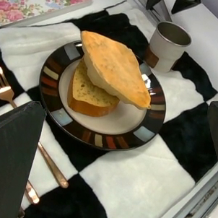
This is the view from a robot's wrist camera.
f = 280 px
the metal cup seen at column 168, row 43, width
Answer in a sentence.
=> The true width of the metal cup seen at column 168, row 43 is 7.0 cm.
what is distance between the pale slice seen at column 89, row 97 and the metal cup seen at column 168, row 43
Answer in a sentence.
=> As the crow flies, the pale slice seen at column 89, row 97 to the metal cup seen at column 168, row 43 is 18.9 cm.
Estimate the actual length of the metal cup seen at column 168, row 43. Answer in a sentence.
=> The longest side of the metal cup seen at column 168, row 43 is approximately 10.4 cm.
